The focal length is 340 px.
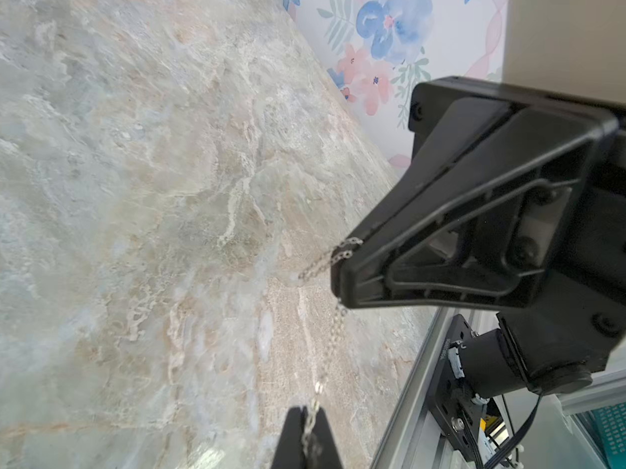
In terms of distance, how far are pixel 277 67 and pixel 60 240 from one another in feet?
1.354

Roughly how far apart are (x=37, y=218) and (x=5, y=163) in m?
0.035

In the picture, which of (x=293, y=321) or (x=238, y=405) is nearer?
(x=238, y=405)

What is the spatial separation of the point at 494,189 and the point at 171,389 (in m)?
0.179

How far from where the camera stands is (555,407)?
590 millimetres

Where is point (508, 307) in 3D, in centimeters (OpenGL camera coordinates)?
(7.1, -2.5, -12.4)

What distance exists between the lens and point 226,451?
18.5 centimetres

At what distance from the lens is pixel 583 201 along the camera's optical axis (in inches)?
4.37

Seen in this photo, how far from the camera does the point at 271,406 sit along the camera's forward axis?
0.217m

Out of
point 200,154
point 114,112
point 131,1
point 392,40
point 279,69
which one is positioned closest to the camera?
point 114,112

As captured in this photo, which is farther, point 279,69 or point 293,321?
point 279,69

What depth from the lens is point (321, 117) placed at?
522mm

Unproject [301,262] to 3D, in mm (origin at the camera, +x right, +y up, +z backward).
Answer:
(-11, -24, -313)

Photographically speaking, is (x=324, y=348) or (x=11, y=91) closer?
(x=11, y=91)

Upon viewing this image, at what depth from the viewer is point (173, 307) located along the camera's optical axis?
8.06 inches

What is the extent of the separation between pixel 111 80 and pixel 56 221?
0.134 meters

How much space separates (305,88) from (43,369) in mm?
489

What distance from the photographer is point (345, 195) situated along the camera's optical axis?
446 mm

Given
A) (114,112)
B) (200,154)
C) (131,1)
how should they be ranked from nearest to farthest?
(114,112) → (200,154) → (131,1)

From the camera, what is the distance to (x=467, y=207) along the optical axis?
0.328 feet

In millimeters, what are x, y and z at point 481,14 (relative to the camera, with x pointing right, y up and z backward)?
(285, 350, -569)

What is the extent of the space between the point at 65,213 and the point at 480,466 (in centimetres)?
39.2

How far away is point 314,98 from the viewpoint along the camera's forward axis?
1.782 feet
